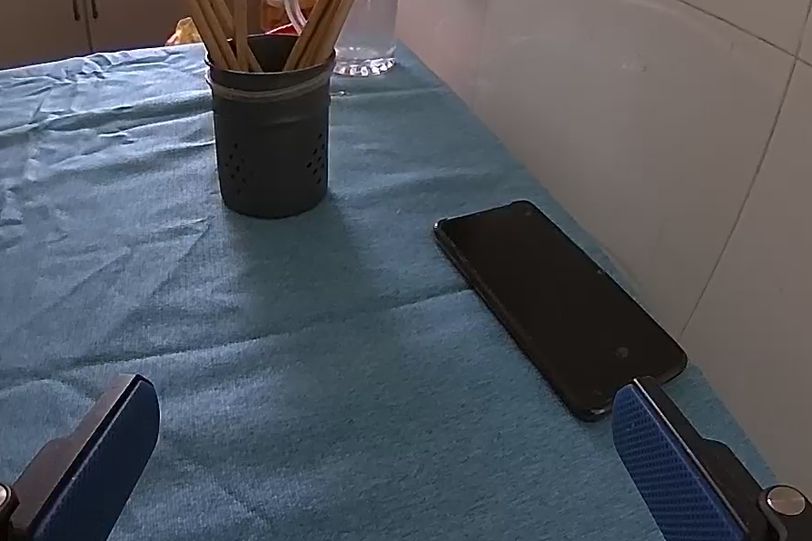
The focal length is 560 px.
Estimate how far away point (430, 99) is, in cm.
53.5
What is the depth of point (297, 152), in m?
0.338
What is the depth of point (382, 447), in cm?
22.4
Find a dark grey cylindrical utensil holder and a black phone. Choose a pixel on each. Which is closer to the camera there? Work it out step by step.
Dark grey cylindrical utensil holder: pixel (271, 122), depth ~ 31.8 cm
Black phone: pixel (589, 339), depth ~ 27.2 cm
Depths: 27.2 < 31.8
Answer: black phone
